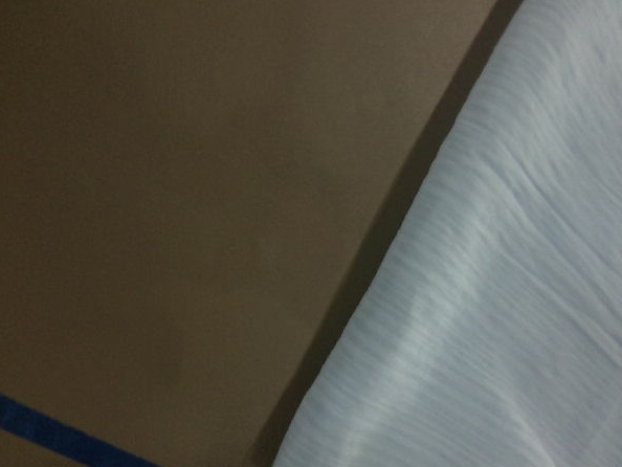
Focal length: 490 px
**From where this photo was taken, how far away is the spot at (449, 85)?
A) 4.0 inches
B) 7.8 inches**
B) 7.8 inches

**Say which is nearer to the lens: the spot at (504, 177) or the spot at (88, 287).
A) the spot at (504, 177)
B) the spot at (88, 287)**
B) the spot at (88, 287)

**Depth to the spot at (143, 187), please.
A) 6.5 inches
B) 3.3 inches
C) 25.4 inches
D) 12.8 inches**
A) 6.5 inches

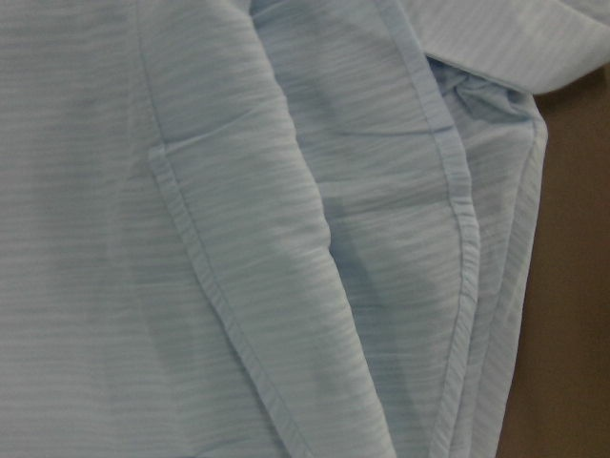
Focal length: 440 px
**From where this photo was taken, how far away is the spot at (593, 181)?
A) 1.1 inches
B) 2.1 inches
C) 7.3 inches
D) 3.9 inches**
C) 7.3 inches

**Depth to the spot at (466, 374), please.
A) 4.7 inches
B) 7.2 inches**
B) 7.2 inches

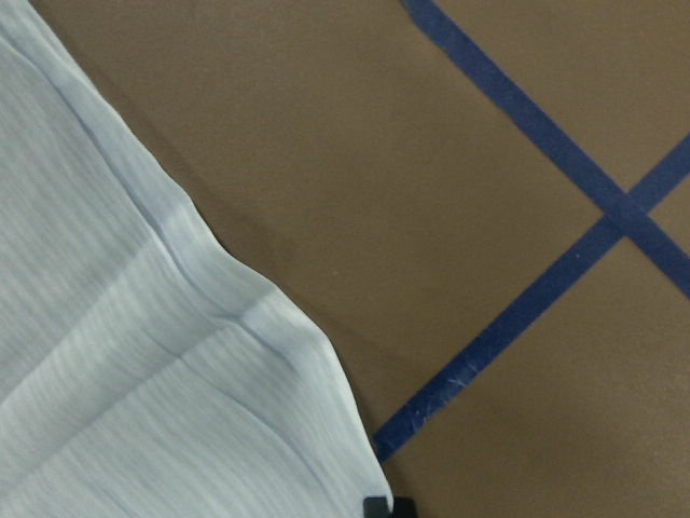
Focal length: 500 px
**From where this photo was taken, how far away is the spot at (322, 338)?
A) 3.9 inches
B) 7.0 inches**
B) 7.0 inches

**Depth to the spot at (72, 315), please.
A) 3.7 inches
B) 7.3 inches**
B) 7.3 inches

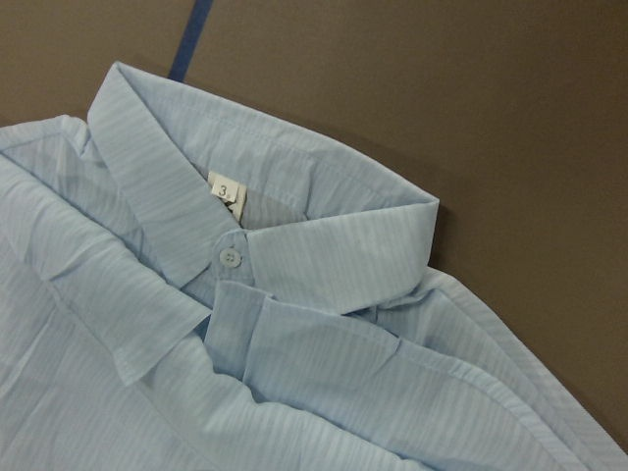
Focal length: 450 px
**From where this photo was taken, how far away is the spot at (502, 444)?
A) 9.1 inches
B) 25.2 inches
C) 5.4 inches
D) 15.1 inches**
A) 9.1 inches

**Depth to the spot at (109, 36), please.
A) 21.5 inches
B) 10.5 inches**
B) 10.5 inches

